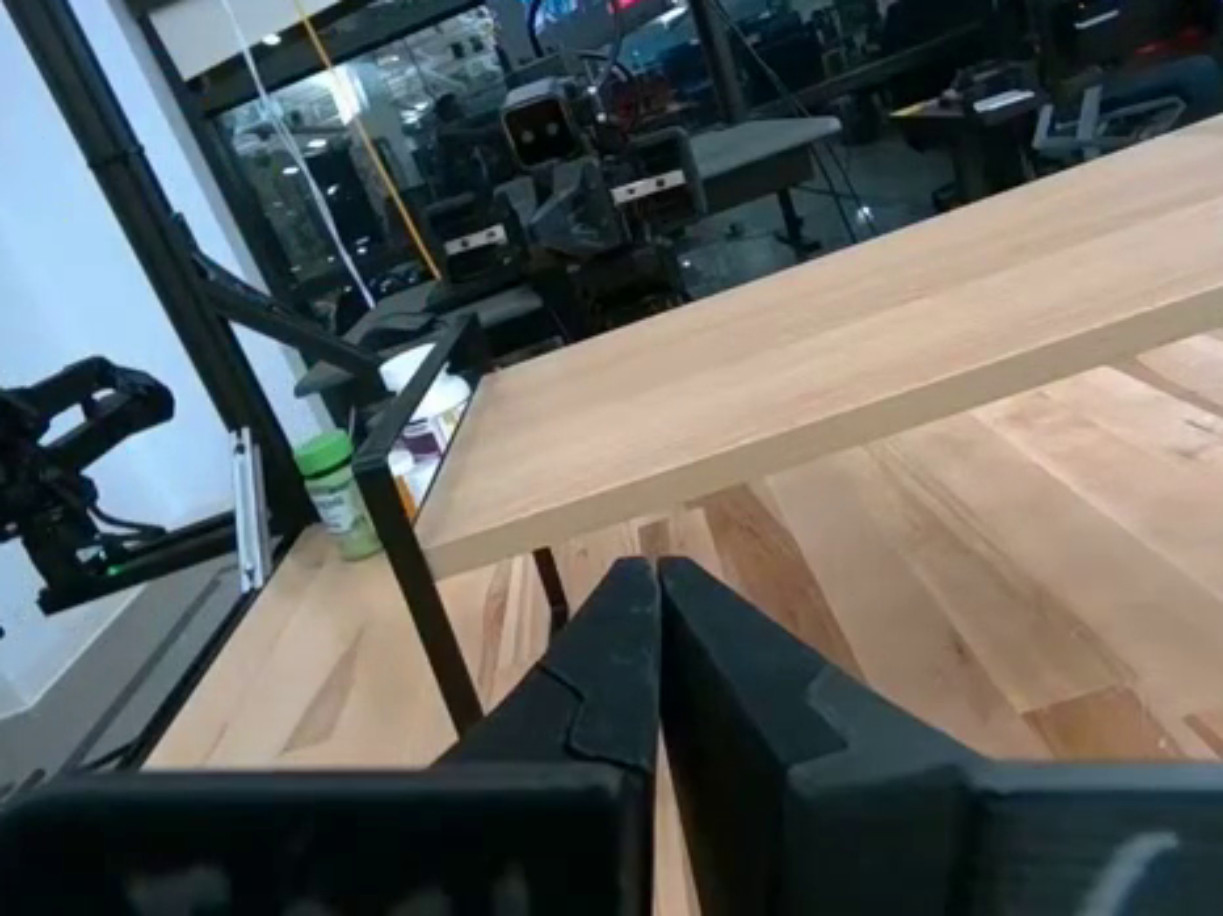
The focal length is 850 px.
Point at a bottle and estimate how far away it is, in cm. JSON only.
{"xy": [324, 452], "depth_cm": 65.9}
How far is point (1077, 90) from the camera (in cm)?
222.8
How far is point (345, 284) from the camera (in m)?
3.806
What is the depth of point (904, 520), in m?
0.449
